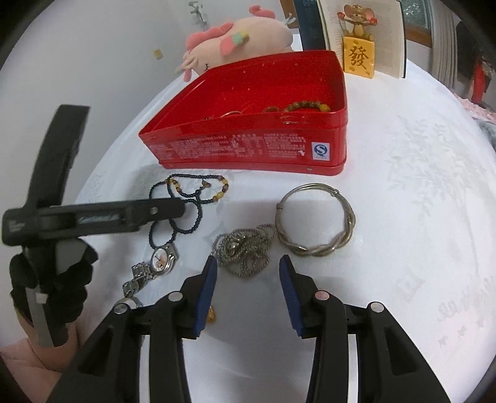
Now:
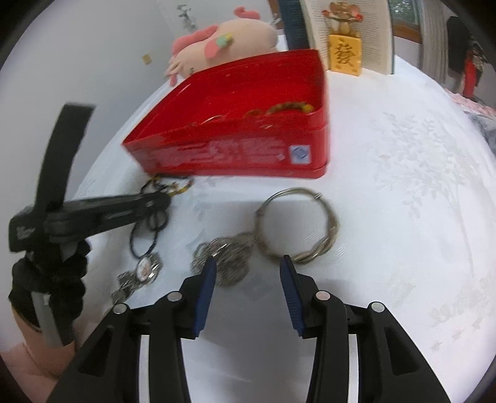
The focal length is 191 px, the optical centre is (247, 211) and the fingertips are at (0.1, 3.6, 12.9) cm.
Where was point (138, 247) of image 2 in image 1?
[153, 238]
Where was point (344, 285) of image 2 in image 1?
[358, 280]
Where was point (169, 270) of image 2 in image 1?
[187, 261]
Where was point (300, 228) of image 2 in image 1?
[319, 222]
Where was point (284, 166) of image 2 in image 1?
[304, 162]
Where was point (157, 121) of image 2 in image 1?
[173, 114]
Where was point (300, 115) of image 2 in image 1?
[322, 113]
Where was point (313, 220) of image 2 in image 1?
[332, 215]
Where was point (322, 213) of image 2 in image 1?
[340, 209]
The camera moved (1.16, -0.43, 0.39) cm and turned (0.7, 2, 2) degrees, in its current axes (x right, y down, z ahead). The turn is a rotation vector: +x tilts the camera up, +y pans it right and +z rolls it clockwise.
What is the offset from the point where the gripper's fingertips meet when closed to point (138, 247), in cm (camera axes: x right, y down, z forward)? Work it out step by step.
Same point in image 1: (153, 238)
Lens distortion: too large to triangulate
Estimated depth: about 18.8 cm
Right of the camera: about -12.4 cm
Down from the camera: about 4.1 cm
Offset = (right, down, depth) - fingertips = (-12.4, 4.1, 18.8) - (0.1, 3.6, 12.9) = (-12.5, 0.5, 5.9) cm
Between the fingers? no
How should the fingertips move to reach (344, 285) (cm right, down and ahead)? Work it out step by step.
Same point in image 1: (358, 280)
Lens distortion: too large to triangulate
Estimated depth: about 11.2 cm
Right of the camera: about 6.7 cm
Down from the camera: about 5.1 cm
Offset = (right, down, depth) - fingertips = (6.7, 5.1, 11.2) - (0.1, 3.6, 12.9) = (6.6, 1.5, -1.7) cm
Between the fingers? no
